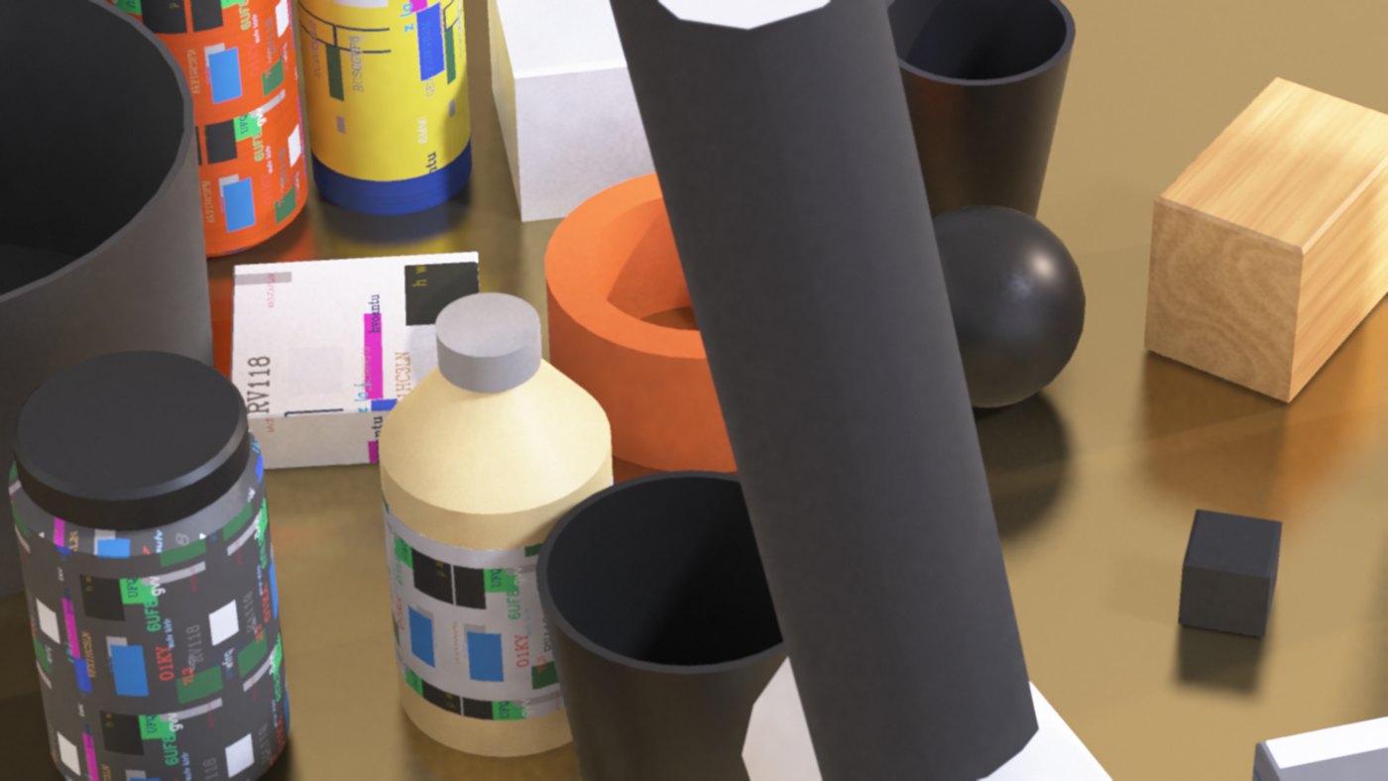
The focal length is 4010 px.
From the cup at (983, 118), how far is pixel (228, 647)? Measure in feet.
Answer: 1.1
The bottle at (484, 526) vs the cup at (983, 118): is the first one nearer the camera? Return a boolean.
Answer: True
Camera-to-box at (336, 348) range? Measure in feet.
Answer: 4.4
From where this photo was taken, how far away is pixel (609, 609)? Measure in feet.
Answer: 3.8
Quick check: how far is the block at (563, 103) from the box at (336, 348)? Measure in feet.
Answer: 0.4
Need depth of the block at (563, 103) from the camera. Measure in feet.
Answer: 4.6
